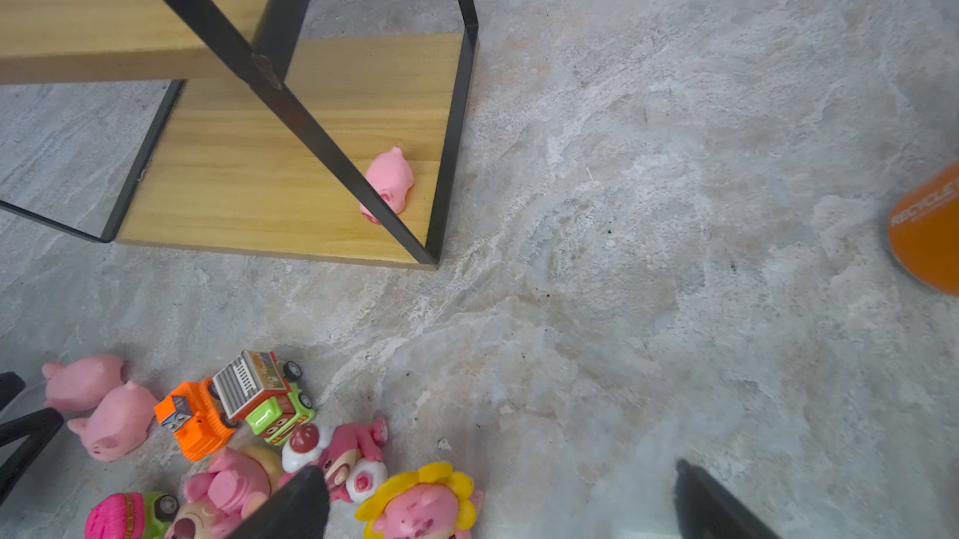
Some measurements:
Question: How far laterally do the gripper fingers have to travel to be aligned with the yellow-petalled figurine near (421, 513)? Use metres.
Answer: Left 0.035 metres.

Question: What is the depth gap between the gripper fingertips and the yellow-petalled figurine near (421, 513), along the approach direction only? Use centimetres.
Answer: 4.8 centimetres.

